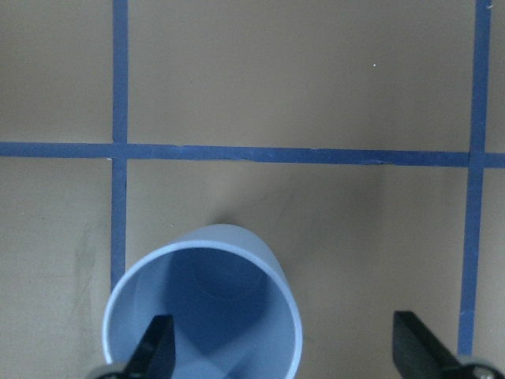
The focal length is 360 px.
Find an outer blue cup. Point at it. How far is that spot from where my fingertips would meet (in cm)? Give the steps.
Where the fingertips would meet: at (281, 324), depth ≈ 16.0 cm
Outer blue cup: at (203, 309), depth ≈ 22.7 cm
Forward = object depth - fingertip depth = 22.7 - 16.0 = 6.7 cm
Right of the fingertips ≈ -4.4 cm
Down from the fingertips ≈ 1.6 cm
Straight-line distance = √(forward² + right² + down²) = √(6.7² + (-4.4)² + 1.6²) = 8.2 cm
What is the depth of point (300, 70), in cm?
23.6
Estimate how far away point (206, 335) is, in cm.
20.5
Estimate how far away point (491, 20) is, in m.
0.232
